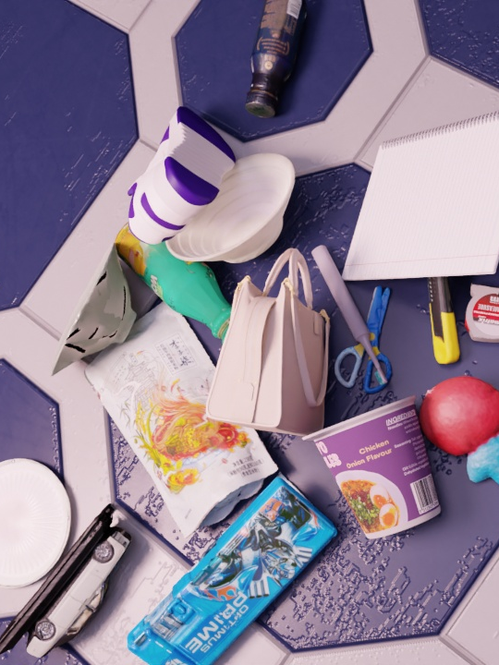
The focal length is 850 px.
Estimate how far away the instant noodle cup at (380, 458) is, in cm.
88.6
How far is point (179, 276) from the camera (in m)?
0.99
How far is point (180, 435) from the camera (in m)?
0.97
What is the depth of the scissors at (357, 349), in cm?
97.2
